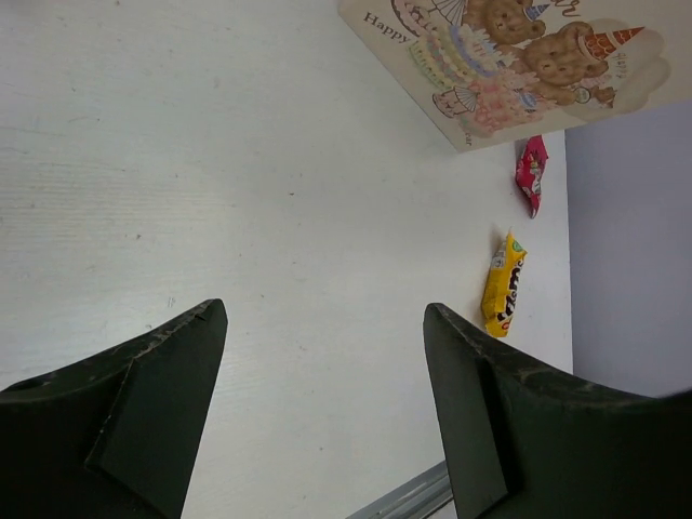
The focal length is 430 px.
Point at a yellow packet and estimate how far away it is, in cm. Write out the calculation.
Location: (508, 260)
Opposite edges: (487, 281), (516, 287)
Apparent size = √((516 - 487)² + (287 - 281)²) = 30 px
True size ≈ 3.3 cm
Distance = focal length × true size / apparent size = 430 × 3.3 / 30 = 47.3 cm
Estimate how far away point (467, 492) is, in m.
0.099
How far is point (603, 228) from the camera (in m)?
0.700
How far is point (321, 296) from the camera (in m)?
0.348
